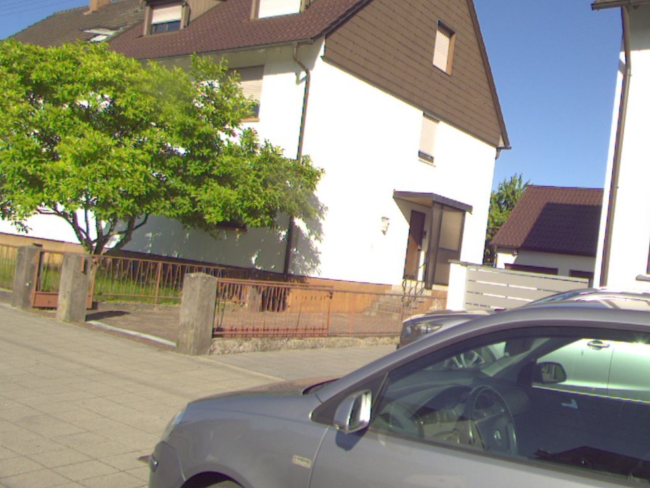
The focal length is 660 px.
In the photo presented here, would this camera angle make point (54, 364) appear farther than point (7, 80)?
No

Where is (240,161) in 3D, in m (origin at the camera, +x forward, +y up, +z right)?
(12.80, 1.47, -1.49)

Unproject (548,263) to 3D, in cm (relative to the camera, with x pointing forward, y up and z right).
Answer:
(2495, -72, 884)

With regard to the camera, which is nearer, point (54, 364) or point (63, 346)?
point (54, 364)

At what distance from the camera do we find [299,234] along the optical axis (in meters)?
16.1

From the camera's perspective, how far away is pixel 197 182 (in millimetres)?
14842

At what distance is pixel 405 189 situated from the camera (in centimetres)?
1891

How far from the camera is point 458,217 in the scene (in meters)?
19.0

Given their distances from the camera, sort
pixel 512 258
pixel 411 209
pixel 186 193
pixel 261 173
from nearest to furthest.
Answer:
pixel 261 173 → pixel 186 193 → pixel 411 209 → pixel 512 258

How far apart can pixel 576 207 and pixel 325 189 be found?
13.9 metres

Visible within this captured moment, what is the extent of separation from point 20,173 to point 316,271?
21.0ft

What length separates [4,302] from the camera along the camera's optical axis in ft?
39.7

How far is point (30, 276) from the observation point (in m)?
11.6

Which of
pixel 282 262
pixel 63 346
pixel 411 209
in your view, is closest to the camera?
pixel 63 346

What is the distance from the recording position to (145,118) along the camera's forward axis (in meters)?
13.1

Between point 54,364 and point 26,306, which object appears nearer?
point 54,364

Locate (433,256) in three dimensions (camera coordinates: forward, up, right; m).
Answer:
(18.49, -0.33, 3.10)

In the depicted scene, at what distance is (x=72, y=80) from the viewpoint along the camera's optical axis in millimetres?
13291

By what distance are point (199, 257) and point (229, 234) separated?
1304 mm

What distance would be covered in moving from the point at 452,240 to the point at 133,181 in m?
9.46

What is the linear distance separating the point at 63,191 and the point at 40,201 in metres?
1.08

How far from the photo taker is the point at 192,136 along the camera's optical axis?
13.3 meters

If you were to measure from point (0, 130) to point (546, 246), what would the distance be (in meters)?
18.7
